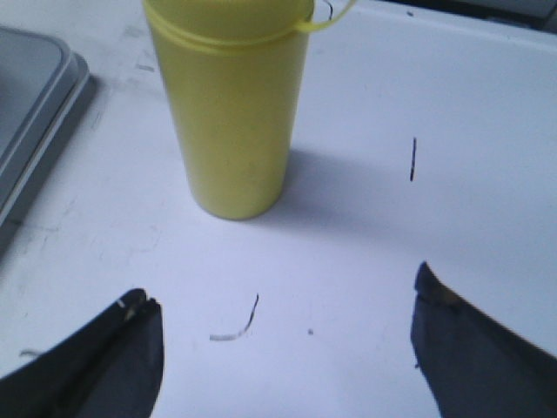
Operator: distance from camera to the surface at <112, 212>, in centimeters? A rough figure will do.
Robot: 27 centimeters
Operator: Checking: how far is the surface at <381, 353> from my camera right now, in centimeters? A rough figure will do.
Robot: 24 centimeters
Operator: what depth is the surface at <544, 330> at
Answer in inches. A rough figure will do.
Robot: 10 inches
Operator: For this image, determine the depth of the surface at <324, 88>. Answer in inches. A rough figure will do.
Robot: 13 inches
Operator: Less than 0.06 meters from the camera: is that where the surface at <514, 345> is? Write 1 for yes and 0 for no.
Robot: 0
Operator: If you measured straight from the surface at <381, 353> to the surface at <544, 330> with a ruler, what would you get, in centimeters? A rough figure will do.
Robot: 10 centimeters
